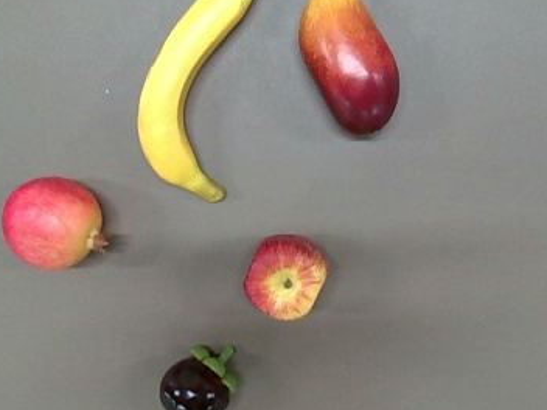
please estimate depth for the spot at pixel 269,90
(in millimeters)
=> roughly 516 millimeters
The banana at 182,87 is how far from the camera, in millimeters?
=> roughly 488 millimeters
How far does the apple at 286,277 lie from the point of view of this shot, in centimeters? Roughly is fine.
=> roughly 48 centimeters
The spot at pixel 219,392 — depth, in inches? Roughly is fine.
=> roughly 20 inches
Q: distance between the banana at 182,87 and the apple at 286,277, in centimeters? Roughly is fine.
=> roughly 17 centimeters
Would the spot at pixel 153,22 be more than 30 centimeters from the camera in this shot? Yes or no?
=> yes
